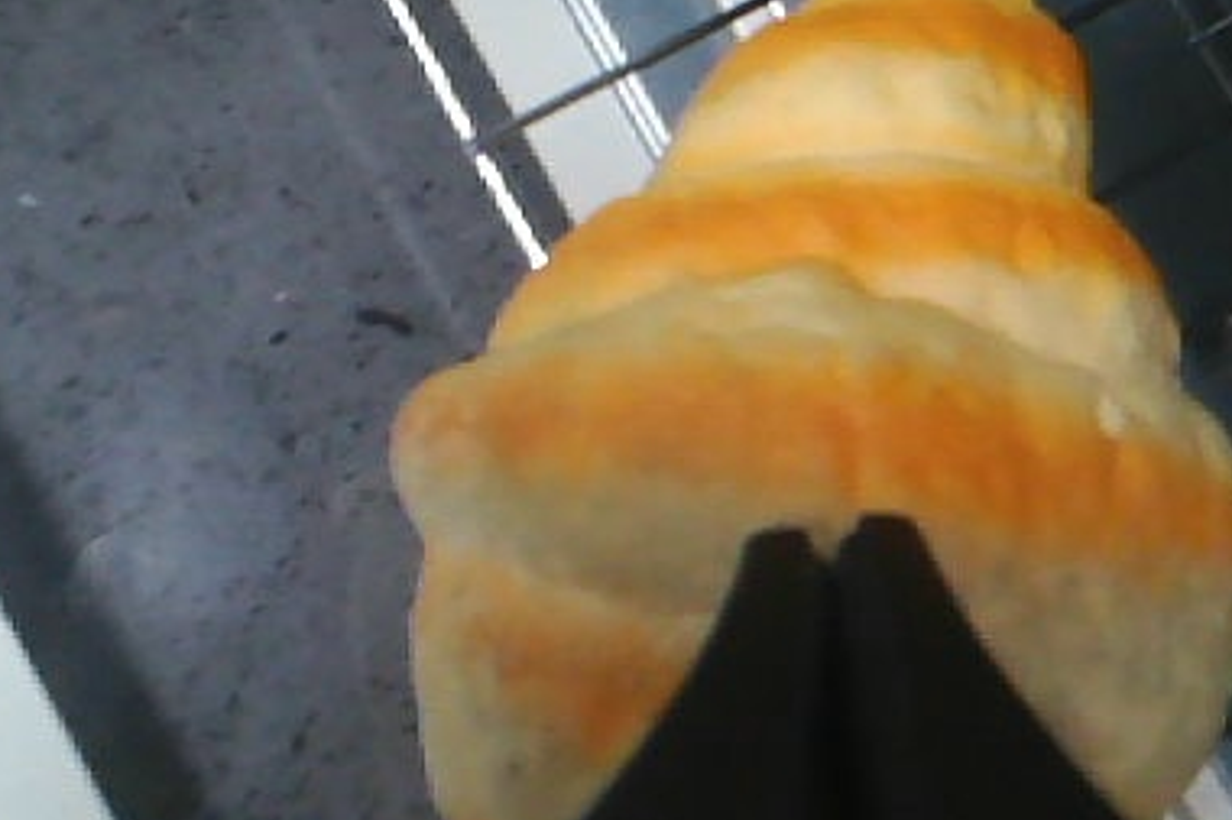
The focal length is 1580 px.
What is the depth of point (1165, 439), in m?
0.131
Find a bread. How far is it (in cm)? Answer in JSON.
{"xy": [864, 299], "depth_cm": 12.7}
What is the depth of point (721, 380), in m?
0.119
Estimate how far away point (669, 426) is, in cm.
11.8
